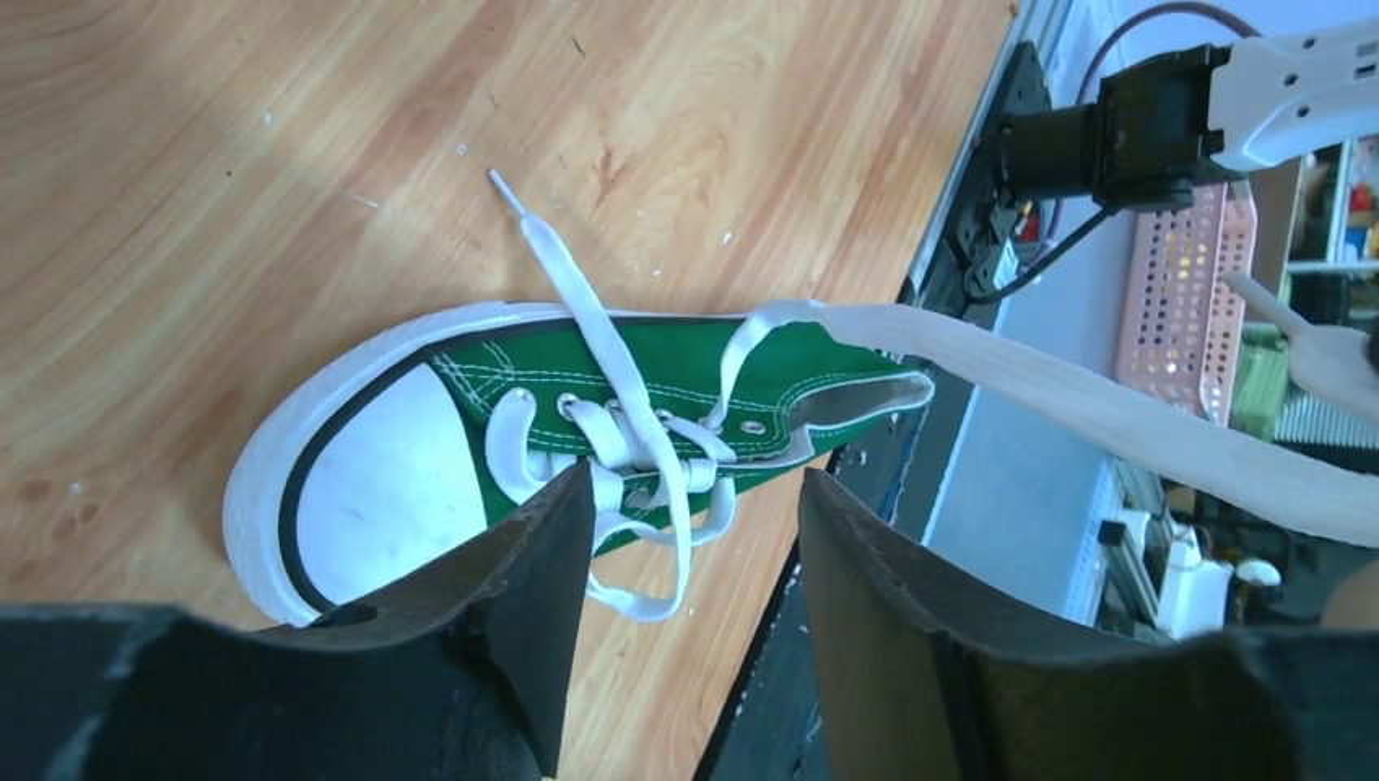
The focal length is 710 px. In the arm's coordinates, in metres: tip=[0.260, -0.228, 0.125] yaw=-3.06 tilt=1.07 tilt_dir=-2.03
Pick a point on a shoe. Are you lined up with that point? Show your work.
Shoe: at (495, 391)
Going straight down, the gripper lands at: (524, 448)
Error right in the picture ≈ -0.004 m
Error up in the picture ≈ 0.015 m
Picture right, in the arm's axes = (cos(yaw), sin(yaw)) = (cos(-3.06), sin(-3.06)) = (-0.997, -0.082)
Picture up, in the arm's axes = (-sin(yaw), cos(yaw)) = (0.082, -0.997)
Move = error right · picture right + error up · picture up = -0.004 · (-0.997, -0.082) + 0.015 · (0.082, -0.997) = (0.005, -0.015) m
New position = tip + move = (0.260, -0.228) + (0.005, -0.015) = (0.265, -0.243) m
Distance to move = √(0.005² + (-0.015)²) = 0.016 m
Lined up (within 0.02 m)? 0.016 < 0.02, so yes
